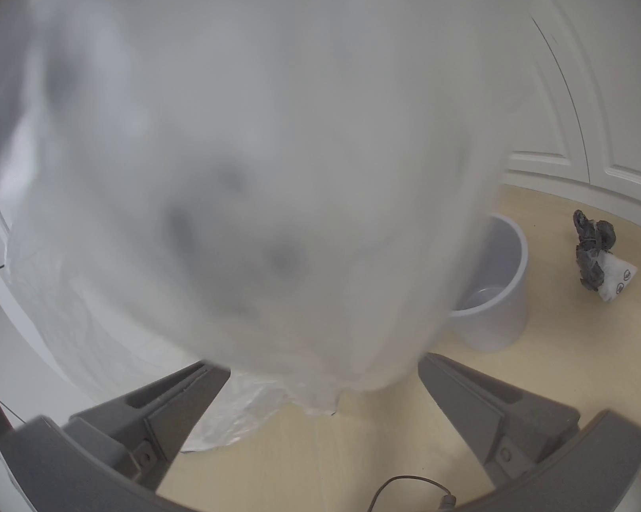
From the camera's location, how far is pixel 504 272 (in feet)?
1.184

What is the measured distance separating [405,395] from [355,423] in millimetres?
173

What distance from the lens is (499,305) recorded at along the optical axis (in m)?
0.229

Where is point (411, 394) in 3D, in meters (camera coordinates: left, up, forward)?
(-0.232, -0.354, 0.435)

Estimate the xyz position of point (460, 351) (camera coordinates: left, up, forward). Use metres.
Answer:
(-0.345, -0.235, 0.413)

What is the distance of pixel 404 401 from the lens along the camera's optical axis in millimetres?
432

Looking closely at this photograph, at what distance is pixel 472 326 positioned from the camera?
0.906 ft

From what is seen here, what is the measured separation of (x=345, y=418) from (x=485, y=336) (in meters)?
0.464

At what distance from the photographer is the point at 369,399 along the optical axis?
50.8 centimetres

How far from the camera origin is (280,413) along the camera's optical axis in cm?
70.7

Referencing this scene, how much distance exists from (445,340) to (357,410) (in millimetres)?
322

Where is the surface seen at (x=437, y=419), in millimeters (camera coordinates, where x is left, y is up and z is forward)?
(-264, -369, 344)

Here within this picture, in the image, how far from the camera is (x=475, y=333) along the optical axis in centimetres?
29.5

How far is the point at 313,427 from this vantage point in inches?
22.09

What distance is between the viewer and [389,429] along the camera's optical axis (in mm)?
403
